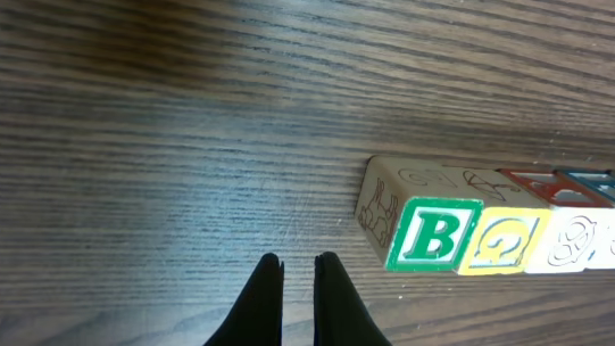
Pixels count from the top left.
Input: In a vertically flipped version of this photo, is the wooden block near (576, 231) on the left or right?
Output: right
Input: Scanning this image left to right, as in English, would you reach the wooden block near (576, 231) after or before the centre?
Output: after
Input: Starting from the middle of the photo, should the arm slide right or left to avoid the yellow block near (510, 228)?
Output: left
